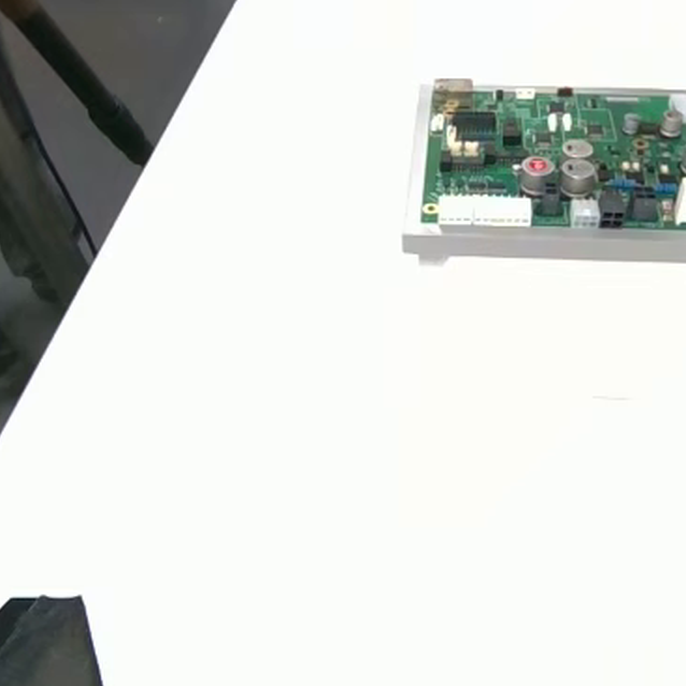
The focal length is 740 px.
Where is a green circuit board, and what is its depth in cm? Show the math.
Pixel: (470, 141)
Edge pixels: (427, 152), (681, 161)
Size in the image = sqrt((681 - 427)^2 + (161 - 152)^2) = 254 px
True size ≈ 15.5 cm
Depth = focal length * true size / size in the image = 740 * 15.5 / 254 = 45.2 cm
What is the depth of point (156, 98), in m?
1.991
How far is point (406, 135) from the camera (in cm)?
73.9
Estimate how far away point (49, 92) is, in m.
2.058
